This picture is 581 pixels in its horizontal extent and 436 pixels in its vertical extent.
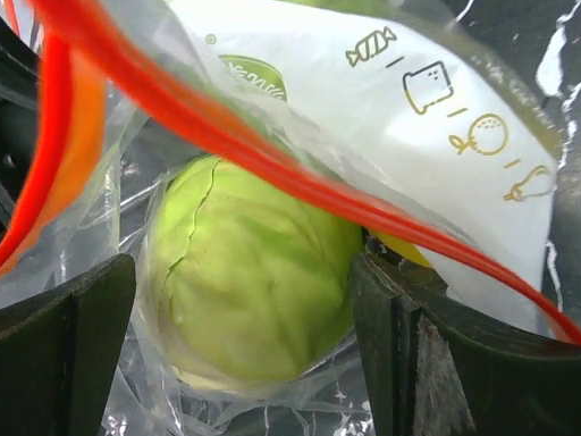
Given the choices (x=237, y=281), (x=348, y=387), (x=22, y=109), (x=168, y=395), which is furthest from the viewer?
(x=168, y=395)

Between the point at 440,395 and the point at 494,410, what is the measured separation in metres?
0.018

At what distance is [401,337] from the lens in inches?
4.00

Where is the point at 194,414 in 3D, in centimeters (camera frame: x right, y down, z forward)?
(-5.8, 11.9, 26.7)

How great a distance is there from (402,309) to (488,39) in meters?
0.143

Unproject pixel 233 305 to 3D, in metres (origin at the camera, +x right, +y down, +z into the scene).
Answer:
(-0.018, 0.028, 0.140)

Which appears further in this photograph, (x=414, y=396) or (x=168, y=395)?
(x=168, y=395)

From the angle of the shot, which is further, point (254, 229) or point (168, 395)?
point (168, 395)

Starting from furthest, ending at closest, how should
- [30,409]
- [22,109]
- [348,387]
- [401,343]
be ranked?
[348,387] > [22,109] > [401,343] > [30,409]

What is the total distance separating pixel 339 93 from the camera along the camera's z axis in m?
0.157

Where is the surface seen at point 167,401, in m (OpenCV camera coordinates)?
(-0.078, 0.116, 0.279)

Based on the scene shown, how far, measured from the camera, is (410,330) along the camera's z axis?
9.6cm

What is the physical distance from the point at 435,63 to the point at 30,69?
0.159 meters

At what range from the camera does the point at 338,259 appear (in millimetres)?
153

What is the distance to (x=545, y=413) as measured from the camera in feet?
0.188

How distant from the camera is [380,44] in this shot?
0.509ft

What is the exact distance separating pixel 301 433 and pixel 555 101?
19.3cm

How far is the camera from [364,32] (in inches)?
6.17

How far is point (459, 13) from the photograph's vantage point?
0.195 m

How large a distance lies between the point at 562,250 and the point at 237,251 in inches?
4.98

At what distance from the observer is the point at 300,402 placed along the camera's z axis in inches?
9.15

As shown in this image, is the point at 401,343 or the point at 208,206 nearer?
the point at 401,343

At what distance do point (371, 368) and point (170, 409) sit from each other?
0.197 meters
